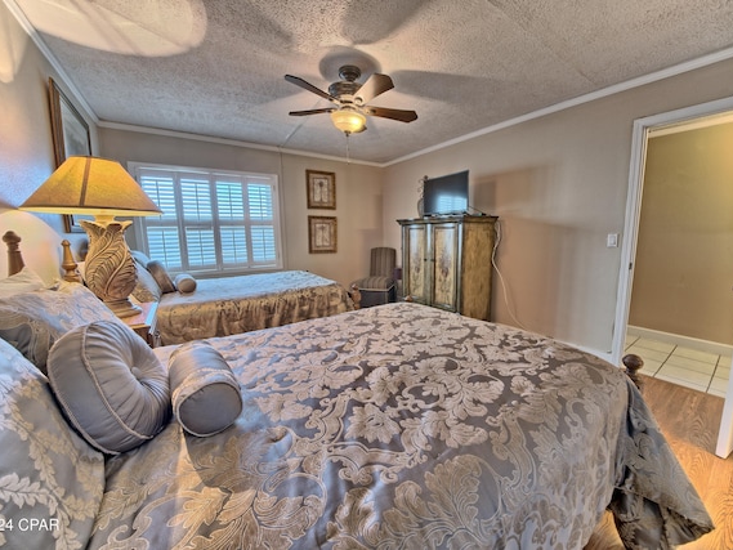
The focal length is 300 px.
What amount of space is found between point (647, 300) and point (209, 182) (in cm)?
557

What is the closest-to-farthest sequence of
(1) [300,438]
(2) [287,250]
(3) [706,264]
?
(1) [300,438] < (3) [706,264] < (2) [287,250]

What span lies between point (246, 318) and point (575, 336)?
3076 millimetres

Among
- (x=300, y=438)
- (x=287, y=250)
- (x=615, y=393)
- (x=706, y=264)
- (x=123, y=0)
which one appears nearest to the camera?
(x=300, y=438)

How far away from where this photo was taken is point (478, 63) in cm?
216

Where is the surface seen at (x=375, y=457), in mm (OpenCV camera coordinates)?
(24, 444, 740)

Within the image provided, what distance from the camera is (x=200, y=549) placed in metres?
0.53

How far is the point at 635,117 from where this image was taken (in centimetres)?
236

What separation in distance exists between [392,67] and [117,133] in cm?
317

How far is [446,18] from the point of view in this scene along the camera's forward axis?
1719mm

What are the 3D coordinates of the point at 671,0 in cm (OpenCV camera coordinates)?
(160, -143, 152)

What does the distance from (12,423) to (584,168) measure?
3.62 metres

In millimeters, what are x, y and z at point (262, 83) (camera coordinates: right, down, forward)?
(-827, -1538, 2479)

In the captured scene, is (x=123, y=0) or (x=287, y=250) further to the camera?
(x=287, y=250)

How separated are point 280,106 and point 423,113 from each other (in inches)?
55.3

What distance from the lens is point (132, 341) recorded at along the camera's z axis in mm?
960

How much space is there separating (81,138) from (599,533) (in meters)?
4.35

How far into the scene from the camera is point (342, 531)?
57 centimetres

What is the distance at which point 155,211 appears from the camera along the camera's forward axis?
173 centimetres

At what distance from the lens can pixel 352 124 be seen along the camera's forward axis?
2366 mm

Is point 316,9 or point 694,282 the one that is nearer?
point 316,9

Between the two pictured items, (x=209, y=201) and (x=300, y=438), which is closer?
(x=300, y=438)

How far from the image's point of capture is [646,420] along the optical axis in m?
1.13
